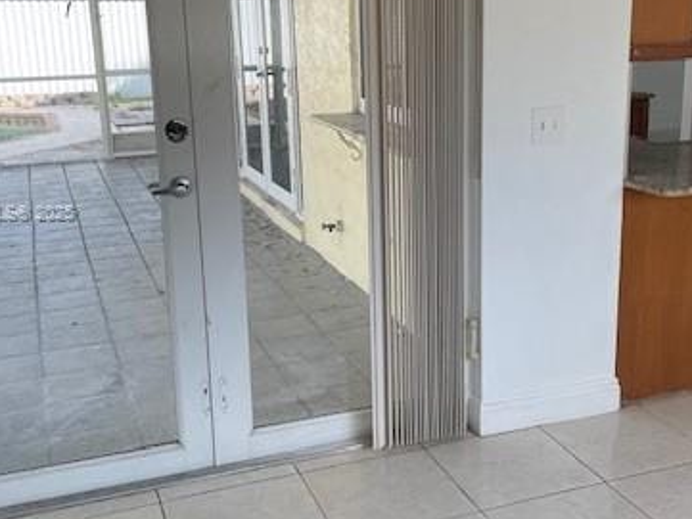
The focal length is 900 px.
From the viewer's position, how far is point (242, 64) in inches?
110

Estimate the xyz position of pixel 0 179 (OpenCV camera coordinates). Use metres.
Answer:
(-1.01, -0.24, 2.74)

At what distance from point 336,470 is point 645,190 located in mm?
1432

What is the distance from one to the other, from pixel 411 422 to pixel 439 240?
653 mm

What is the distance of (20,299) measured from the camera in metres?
2.83

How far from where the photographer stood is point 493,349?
3.17 meters

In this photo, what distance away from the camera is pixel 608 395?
3.36 m

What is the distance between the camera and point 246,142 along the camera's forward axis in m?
2.85

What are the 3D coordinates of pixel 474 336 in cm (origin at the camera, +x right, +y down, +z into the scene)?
(45, 27, 316)

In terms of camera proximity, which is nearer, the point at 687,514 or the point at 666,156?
the point at 687,514

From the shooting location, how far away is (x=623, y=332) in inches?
133

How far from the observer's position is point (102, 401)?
3001 millimetres

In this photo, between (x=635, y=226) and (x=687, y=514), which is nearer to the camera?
(x=687, y=514)

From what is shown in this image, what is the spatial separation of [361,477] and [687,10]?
1.99 meters

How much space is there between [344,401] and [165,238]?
2.88ft

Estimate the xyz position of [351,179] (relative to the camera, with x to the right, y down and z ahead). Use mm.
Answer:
(21, -274, 3054)

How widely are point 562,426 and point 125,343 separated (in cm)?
157

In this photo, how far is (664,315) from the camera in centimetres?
342

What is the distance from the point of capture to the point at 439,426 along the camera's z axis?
3206 mm

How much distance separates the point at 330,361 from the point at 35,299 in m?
1.00

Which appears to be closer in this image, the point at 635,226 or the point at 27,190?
the point at 27,190
